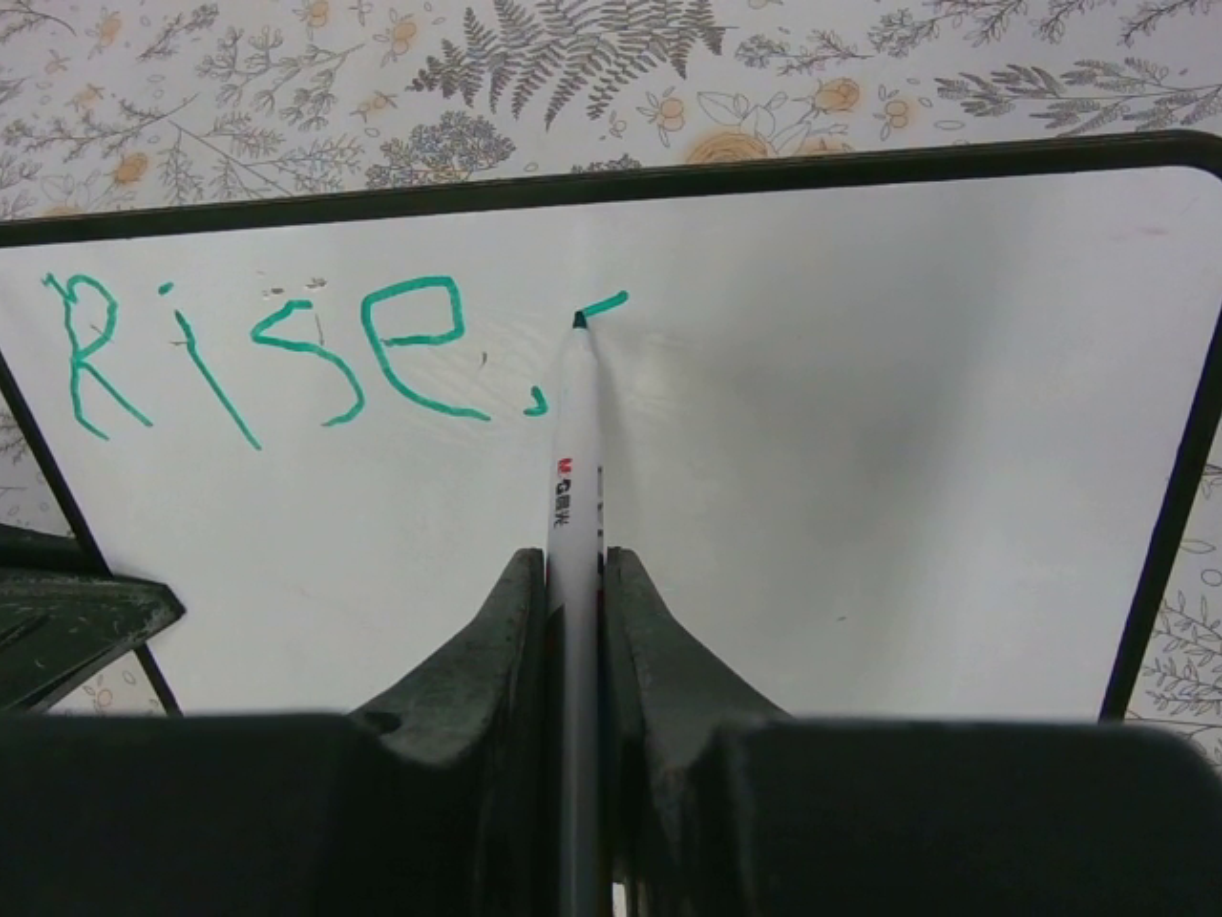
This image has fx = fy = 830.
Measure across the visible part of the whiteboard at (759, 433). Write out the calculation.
Physical size ≈ 29.7 cm
Opposite edges: (30, 427), (1206, 438)
Apparent size = √((1206 - 30)² + (438 - 427)²) = 1176 px
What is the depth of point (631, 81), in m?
0.39
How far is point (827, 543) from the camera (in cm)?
21.0
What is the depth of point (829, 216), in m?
0.17
